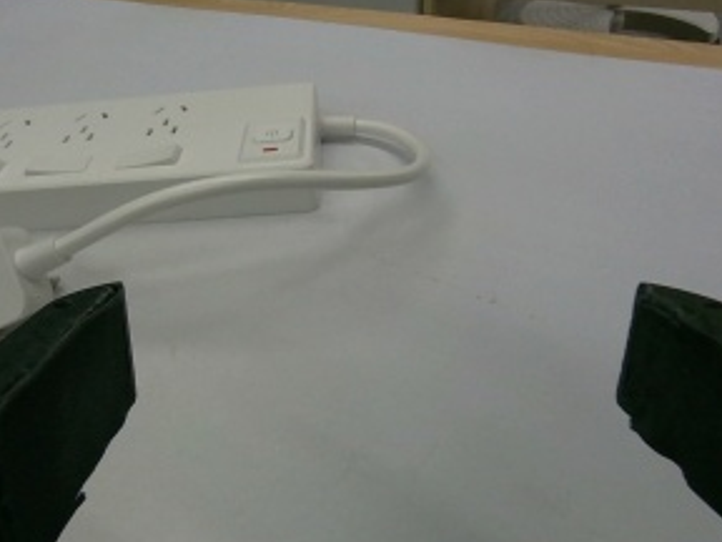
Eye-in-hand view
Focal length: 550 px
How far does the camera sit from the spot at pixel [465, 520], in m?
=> 0.146 metres
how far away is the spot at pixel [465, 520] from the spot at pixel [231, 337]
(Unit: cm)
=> 9.9 centimetres
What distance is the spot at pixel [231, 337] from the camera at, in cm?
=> 19.6 centimetres
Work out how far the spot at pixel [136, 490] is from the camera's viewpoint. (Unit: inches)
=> 6.1 inches
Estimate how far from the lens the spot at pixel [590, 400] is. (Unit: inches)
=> 6.7 inches
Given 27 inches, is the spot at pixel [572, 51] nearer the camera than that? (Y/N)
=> Y
